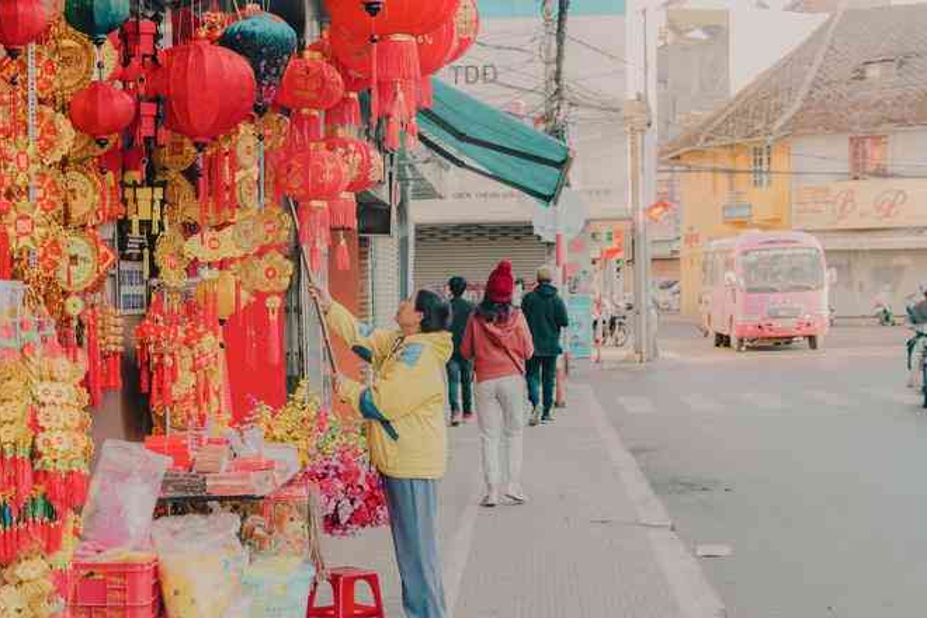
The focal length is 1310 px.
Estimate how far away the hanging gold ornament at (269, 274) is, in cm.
872.7
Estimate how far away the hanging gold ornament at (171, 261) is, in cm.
830.5
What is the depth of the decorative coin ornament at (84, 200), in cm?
725.4
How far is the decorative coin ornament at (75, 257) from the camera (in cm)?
716.4
